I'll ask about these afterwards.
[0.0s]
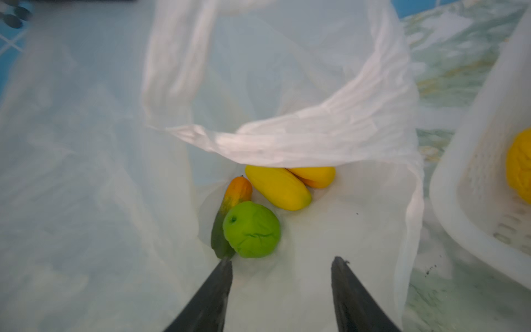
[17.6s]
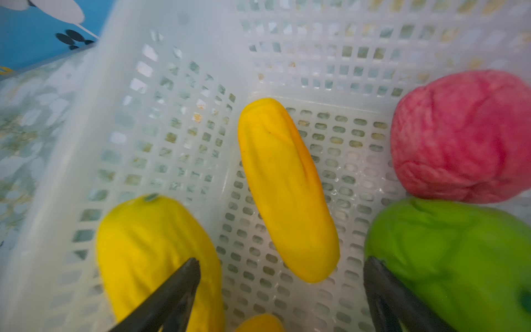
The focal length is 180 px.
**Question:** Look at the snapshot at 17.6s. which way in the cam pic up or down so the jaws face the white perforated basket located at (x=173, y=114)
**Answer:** up

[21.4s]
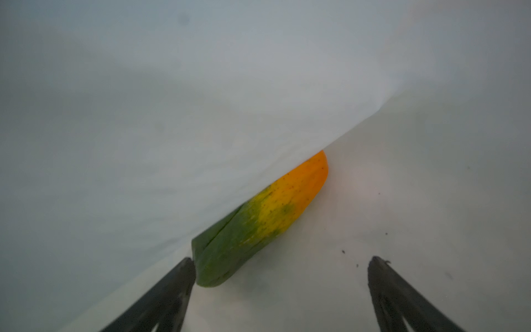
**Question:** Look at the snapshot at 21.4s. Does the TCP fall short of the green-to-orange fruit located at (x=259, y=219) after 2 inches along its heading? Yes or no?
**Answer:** no

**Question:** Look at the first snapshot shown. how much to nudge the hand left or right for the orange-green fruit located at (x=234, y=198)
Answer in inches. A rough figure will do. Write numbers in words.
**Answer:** left three inches

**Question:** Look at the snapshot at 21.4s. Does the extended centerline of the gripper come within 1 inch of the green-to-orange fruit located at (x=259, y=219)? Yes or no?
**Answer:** yes

